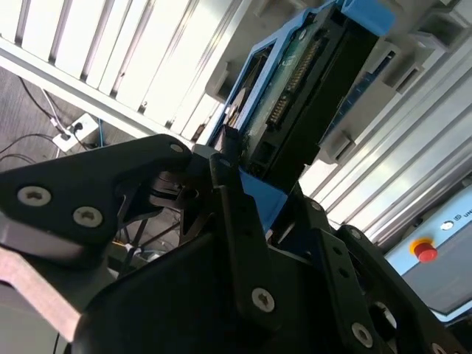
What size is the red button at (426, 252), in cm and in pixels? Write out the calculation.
Actual size: about 3.0 cm
Edges: (420, 243), (431, 260)
Size in pixels = sqrt((431 - 420)^2 + (260 - 243)^2) = 20 px
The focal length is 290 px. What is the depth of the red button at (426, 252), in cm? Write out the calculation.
Distance from the camera = focal length * actual size / size in pixels = 290 * 3.0 / 20 = 43.5 cm
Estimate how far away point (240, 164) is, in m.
0.134
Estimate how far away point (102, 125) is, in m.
1.300
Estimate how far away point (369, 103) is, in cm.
36.8
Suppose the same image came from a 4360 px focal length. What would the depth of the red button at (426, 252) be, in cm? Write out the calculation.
Distance from the camera = focal length * actual size / size in pixels = 4360 * 3.0 / 20 = 654.0 cm
